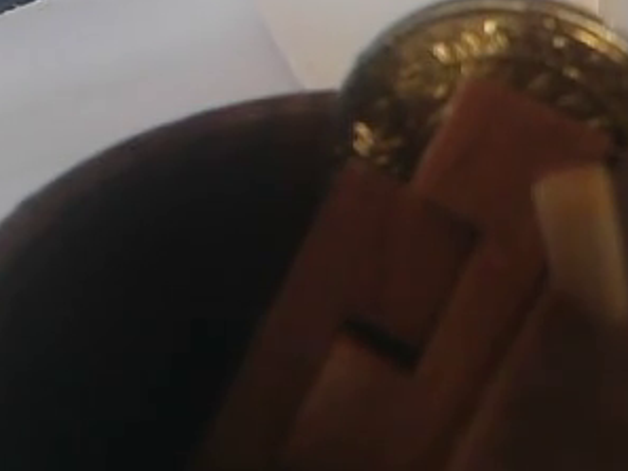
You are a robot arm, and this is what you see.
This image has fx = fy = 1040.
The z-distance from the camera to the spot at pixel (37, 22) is 70.0 centimetres.
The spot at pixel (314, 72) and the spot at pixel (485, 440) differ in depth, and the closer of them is the spot at pixel (485, 440).
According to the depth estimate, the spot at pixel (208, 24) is 71.1 centimetres from the camera.
